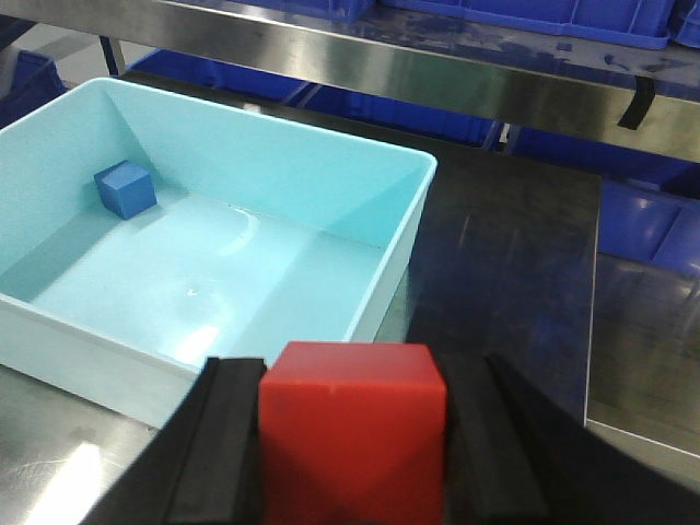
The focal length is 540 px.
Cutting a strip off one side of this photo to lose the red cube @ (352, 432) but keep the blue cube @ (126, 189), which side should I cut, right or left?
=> right
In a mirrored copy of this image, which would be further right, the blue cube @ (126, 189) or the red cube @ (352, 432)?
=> the blue cube
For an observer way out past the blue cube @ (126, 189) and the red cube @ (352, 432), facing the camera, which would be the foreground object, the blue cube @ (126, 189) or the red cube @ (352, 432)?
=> the blue cube
